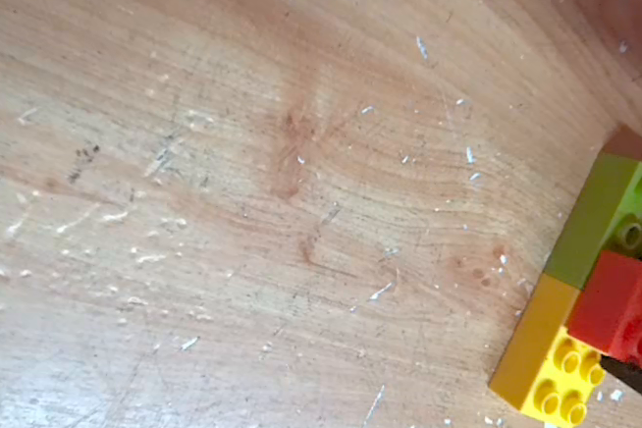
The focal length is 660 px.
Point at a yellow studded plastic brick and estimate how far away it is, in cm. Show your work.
Location: (550, 374)
Endpoints: (513, 334), (604, 377)
Apparent size = √((604 − 513)² + (377 − 334)²) = 101 px
Physical size ≈ 4.0 cm
Depth = focal length × physical size / apparent size = 660 × 4.0 / 101 = 26.1 cm
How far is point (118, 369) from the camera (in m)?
0.193
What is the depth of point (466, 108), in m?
0.223
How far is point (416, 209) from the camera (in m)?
0.225
